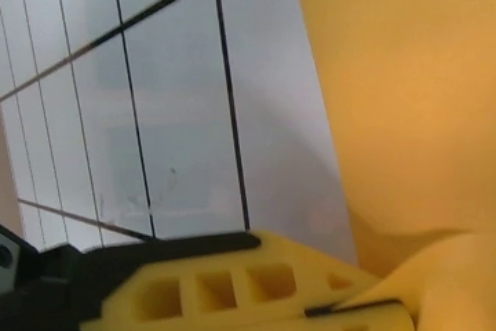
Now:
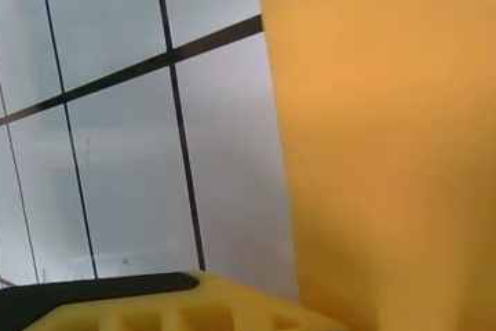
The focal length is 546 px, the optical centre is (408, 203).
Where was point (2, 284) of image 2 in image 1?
[66, 221]
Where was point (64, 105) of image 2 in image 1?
[121, 35]
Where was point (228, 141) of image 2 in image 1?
[263, 40]
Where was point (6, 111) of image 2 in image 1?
[70, 49]
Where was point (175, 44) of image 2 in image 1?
out of view
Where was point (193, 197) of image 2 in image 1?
[232, 99]
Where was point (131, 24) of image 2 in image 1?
out of view
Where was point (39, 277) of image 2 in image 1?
[97, 204]
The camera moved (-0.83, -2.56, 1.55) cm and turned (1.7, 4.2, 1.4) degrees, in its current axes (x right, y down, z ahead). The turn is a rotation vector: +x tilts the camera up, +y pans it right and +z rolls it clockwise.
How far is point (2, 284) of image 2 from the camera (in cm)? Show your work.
In image 1: (66, 221)
Lens distortion: too large to triangulate
Depth by eye ≈ 37.0 cm
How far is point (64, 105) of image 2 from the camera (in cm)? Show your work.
In image 1: (121, 35)
Lens distortion: too large to triangulate
Depth by eye ≈ 22.3 cm
